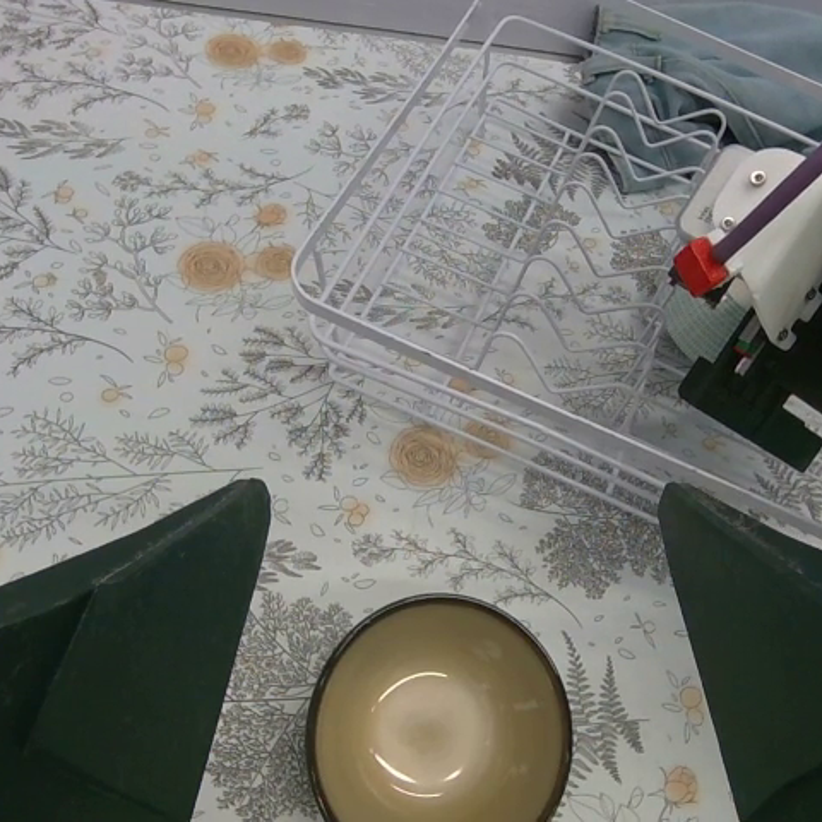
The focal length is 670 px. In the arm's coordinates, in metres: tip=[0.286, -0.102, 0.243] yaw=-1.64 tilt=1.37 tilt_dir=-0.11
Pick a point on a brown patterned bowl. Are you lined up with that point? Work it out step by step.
Brown patterned bowl: pixel (439, 711)
Spot straight below the gripper: (384, 635)
Offset right in the image ≈ 0.034 m
Offset up in the image ≈ -0.027 m
Image right, in the arm's axes = (cos(yaw), sin(yaw)) = (cos(-1.64), sin(-1.64)) = (-0.069, -0.998)
Image up, in the arm's axes = (-sin(yaw), cos(yaw)) = (0.998, -0.069)
Move = offset right · image right + offset up · image up = 0.034 · (-0.069, -0.998) + (-0.027) · (0.998, -0.069) = (-0.029, -0.032) m
Goal = tip + move = (0.286, -0.102) + (-0.029, -0.032) = (0.257, -0.134) m
Distance to move = √((-0.029)² + (-0.032)²) = 0.043 m
Lined up (within 0.02 m)? 0.043 ≥ 0.02, so no
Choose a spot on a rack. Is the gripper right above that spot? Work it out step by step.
Rack: pixel (495, 298)
Spot straight below the gripper: (384, 635)
Offset right in the image ≈ 0.063 m
Offset up in the image ≈ 0.229 m
Image right, in the arm's axes = (cos(yaw), sin(yaw)) = (cos(-1.64), sin(-1.64)) = (-0.069, -0.998)
Image up, in the arm's axes = (-sin(yaw), cos(yaw)) = (0.998, -0.069)
Move = offset right · image right + offset up · image up = 0.063 · (-0.069, -0.998) + 0.229 · (0.998, -0.069) = (0.224, -0.079) m
Goal = tip + move = (0.286, -0.102) + (0.224, -0.079) = (0.510, -0.181) m
Distance to move = √(0.224² + (-0.079)²) = 0.238 m
Lined up (within 0.02 m)? 0.238 ≥ 0.02, so no
